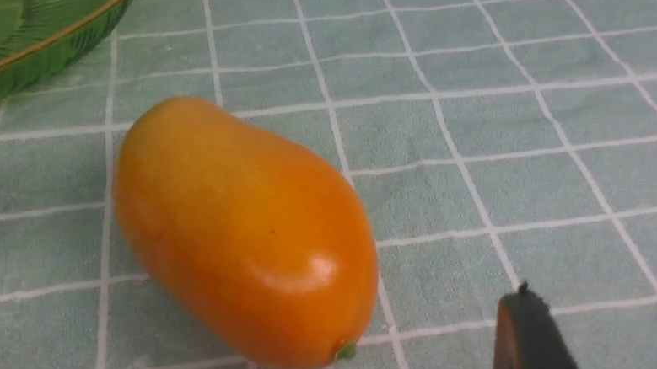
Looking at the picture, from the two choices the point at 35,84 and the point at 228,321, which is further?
the point at 35,84

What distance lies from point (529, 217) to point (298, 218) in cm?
12.0

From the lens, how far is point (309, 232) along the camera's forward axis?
21.2 cm

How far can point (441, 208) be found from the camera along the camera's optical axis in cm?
30.1

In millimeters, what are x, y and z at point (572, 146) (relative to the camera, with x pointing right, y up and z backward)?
(104, 16, -329)

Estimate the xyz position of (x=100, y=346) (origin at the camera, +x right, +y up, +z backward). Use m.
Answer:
(-0.075, -0.054, -0.252)

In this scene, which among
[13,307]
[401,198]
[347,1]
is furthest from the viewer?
[347,1]

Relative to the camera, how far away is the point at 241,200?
0.219 meters

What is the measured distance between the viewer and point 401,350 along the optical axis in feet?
0.837

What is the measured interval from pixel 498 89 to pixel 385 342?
150 millimetres

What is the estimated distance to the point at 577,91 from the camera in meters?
0.356

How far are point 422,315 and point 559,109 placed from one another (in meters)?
0.134

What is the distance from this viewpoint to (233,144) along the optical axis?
0.785 ft

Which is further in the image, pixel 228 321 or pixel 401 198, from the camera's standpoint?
pixel 401 198

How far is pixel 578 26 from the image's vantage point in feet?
1.296

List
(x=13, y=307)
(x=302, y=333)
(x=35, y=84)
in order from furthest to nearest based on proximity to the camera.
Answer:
(x=35, y=84) → (x=13, y=307) → (x=302, y=333)

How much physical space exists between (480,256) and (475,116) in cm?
8.1

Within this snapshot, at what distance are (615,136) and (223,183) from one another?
19.1cm

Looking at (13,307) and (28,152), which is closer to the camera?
(13,307)

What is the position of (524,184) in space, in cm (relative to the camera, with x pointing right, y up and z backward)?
(7.9, 0.0, -31.2)

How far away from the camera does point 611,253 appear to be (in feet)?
0.942

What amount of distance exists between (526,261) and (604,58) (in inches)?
5.59

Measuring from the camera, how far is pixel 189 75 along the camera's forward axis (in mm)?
358
